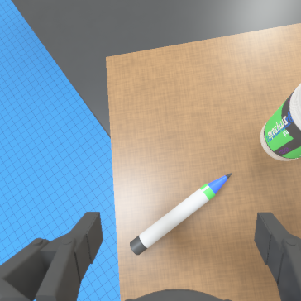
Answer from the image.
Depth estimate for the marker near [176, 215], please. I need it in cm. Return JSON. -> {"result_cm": 23}
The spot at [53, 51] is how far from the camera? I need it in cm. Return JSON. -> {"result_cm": 32}
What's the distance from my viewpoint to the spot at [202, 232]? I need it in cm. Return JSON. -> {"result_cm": 23}
